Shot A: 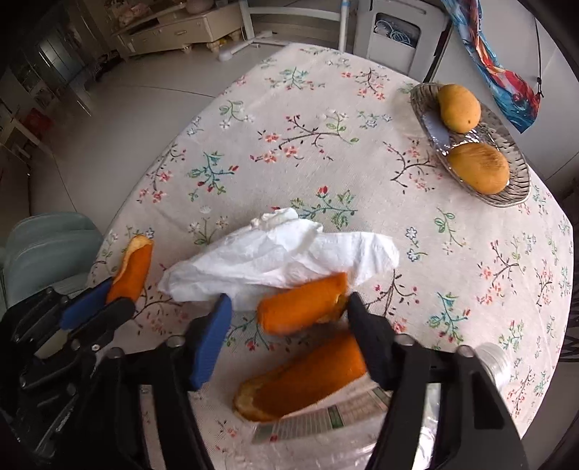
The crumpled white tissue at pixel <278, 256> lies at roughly 11 centimeters from the camera.
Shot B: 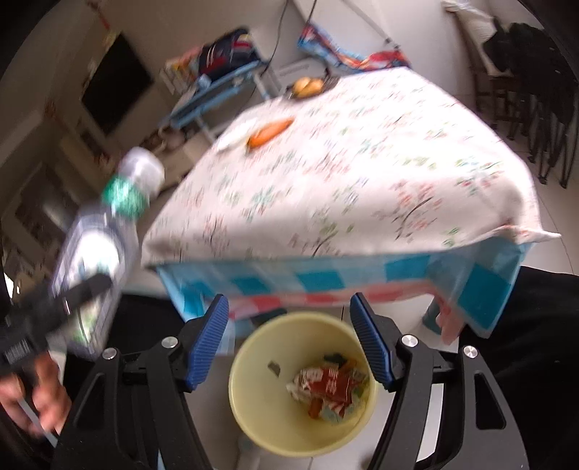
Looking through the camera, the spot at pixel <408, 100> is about 23 centimeters away.
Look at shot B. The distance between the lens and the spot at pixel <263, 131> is 32 centimeters.
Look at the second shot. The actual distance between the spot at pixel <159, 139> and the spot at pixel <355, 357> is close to 199 centimeters.
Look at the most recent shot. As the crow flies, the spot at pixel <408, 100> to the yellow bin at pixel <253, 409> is 53 centimeters.
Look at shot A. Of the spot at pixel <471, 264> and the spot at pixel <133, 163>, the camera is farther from the spot at pixel <133, 163>.
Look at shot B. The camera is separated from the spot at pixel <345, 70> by 95 centimeters.
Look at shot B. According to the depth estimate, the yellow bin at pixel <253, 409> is 29 centimeters from the camera.
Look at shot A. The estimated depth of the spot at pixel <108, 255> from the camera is 13 centimeters.
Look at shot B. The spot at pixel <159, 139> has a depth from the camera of 150 centimeters.
